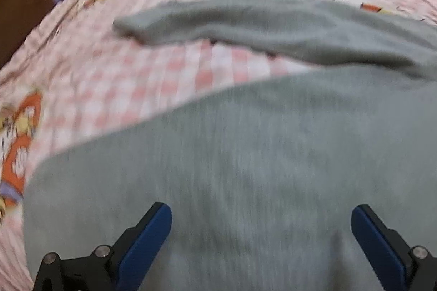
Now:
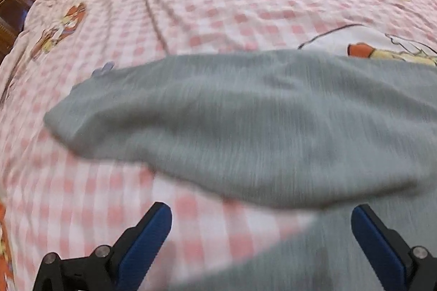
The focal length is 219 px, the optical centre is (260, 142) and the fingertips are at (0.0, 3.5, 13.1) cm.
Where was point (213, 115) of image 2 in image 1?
[263, 14]
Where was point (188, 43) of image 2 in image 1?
out of view
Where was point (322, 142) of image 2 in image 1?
[340, 33]
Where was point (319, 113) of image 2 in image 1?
[338, 23]
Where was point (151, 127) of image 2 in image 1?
[213, 22]
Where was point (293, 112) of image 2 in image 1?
[319, 18]
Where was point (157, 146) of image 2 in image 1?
[218, 29]
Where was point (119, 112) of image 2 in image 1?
[190, 13]
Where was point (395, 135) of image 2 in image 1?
[395, 43]
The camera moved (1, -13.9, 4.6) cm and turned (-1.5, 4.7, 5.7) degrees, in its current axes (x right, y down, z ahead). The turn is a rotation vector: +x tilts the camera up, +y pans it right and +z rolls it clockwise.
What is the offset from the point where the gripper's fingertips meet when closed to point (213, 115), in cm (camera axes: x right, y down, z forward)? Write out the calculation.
Match in image 1: (263, 14)
Lens distortion: too large to triangulate
Depth ≈ 18.3 cm
Right of the camera ≈ -4.0 cm
Down from the camera ≈ -2.4 cm
From the fingertips = (right, down, depth) - fingertips = (-4.0, -2.4, 18.3) - (0.0, 3.5, 13.1) = (-4.0, -5.9, 5.2) cm
Between the fingers? no
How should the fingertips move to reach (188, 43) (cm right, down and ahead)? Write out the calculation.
Match in image 1: out of view, so can't triangulate
Depth ≈ 27.7 cm
Right of the camera ≈ -10.3 cm
Down from the camera ≈ -14.1 cm
From the fingertips = (right, down, depth) - fingertips = (-10.3, -14.1, 27.7) - (0.0, 3.5, 13.1) = (-10.3, -17.6, 14.6) cm
Between the fingers? no
